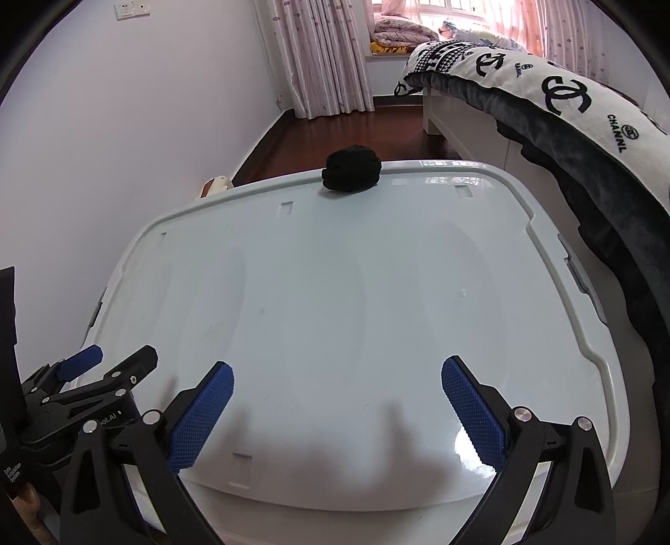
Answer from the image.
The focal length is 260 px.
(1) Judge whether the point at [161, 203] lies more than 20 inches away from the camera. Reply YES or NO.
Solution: YES.
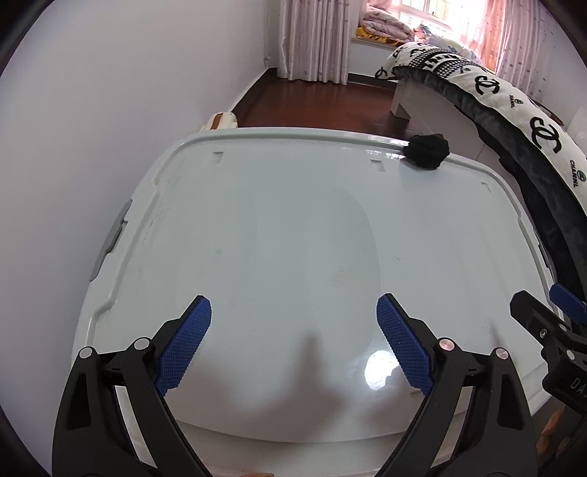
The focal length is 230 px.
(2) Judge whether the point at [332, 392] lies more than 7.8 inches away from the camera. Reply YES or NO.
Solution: NO.
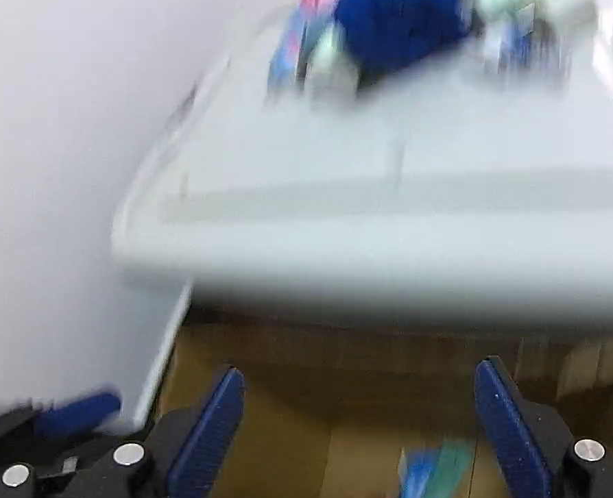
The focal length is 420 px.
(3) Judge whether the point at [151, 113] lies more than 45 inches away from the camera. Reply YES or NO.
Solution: NO.
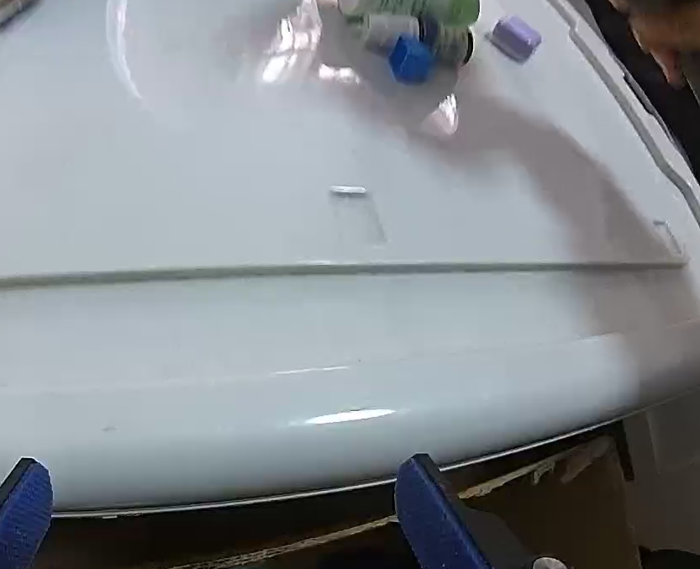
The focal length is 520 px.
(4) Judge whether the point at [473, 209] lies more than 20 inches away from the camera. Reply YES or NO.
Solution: NO.
